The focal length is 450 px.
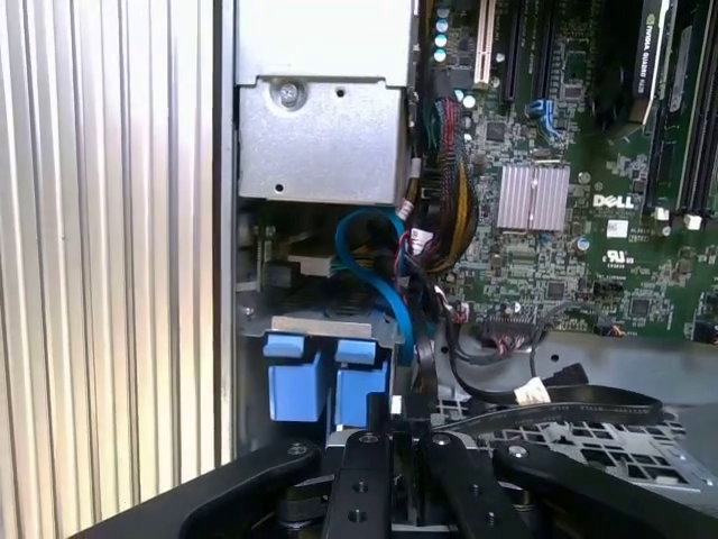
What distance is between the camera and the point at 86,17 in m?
0.337

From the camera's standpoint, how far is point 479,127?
297 mm

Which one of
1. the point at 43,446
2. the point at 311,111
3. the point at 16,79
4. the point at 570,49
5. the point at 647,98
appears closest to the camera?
the point at 311,111

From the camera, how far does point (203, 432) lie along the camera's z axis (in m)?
0.381

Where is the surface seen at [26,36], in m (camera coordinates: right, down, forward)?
(-0.261, -0.186, 0.344)

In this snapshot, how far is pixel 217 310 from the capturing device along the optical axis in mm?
181

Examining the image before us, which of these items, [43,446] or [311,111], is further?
[43,446]

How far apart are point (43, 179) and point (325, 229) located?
26.6cm

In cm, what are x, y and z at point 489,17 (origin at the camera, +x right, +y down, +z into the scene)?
(8.1, -16.0, 27.4)

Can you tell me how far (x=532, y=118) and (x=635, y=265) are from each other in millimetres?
122

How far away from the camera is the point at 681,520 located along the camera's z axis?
7.8 centimetres

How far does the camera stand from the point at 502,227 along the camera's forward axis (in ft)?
0.983

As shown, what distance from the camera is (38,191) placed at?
0.364 m

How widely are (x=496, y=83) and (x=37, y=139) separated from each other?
35.9 centimetres

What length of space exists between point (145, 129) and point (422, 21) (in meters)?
0.225

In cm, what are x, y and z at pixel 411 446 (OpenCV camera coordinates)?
(1.5, 5.0, 13.0)

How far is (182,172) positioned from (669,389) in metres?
0.403

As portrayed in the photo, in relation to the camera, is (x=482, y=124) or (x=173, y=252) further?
(x=173, y=252)

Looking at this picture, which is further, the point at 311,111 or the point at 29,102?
the point at 29,102

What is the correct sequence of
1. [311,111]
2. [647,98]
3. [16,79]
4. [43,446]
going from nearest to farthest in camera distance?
1. [311,111]
2. [647,98]
3. [16,79]
4. [43,446]

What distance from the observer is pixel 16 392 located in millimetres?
395

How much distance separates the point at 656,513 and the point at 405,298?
0.545 ft

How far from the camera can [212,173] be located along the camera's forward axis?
6.77 inches
